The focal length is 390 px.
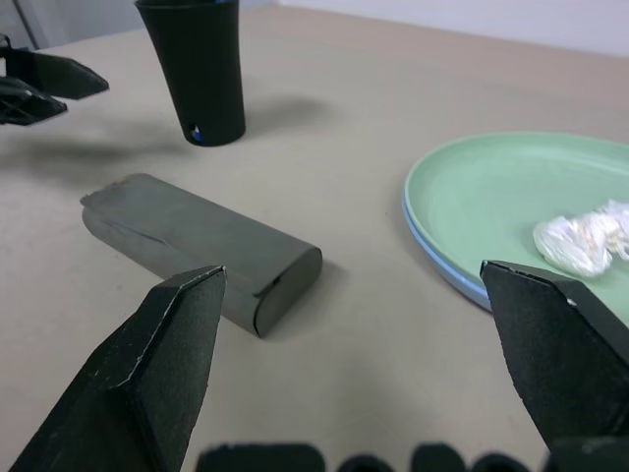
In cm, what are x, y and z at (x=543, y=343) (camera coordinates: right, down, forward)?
(4.6, 2.1, 7.6)

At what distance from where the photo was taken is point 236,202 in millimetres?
279

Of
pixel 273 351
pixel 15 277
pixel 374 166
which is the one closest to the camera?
pixel 273 351

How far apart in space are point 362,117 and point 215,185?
0.164m

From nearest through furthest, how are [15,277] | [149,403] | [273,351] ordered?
[149,403]
[273,351]
[15,277]

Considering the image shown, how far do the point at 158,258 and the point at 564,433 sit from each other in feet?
0.630

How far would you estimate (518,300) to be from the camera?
85 mm

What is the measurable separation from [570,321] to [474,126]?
321mm

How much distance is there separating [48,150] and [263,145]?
199mm

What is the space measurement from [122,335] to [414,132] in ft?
1.071

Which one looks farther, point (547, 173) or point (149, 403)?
point (547, 173)

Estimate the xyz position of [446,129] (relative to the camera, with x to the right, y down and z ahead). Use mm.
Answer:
(123, -95, 349)

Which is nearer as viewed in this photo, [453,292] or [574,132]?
[453,292]

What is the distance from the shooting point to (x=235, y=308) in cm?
17.7

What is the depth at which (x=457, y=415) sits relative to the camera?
0.510ft

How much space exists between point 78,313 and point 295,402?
0.438 ft

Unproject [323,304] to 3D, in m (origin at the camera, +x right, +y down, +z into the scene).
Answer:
(0.007, 0.037, 0.205)

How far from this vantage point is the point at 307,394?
0.166 m

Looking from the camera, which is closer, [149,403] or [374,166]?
[149,403]

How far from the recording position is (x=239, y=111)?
0.335 m

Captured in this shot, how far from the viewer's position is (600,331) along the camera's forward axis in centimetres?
6.3

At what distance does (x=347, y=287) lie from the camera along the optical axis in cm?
21.4

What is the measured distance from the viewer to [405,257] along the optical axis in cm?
22.7
